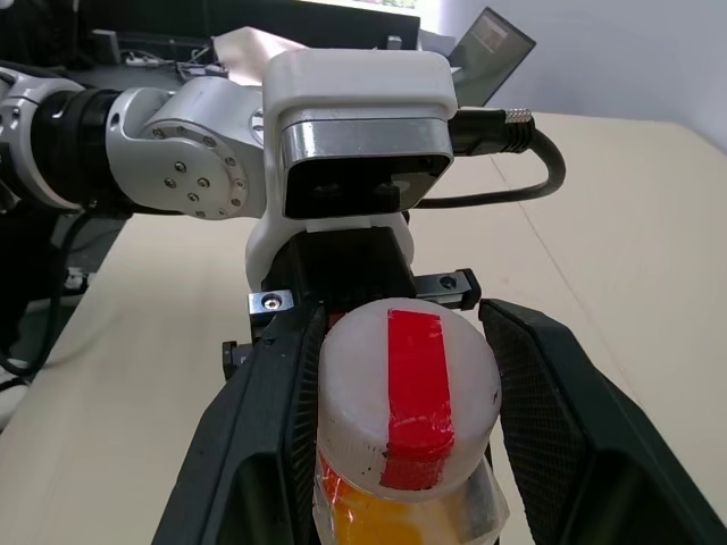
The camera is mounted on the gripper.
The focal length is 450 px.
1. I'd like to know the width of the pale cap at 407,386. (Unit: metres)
0.032
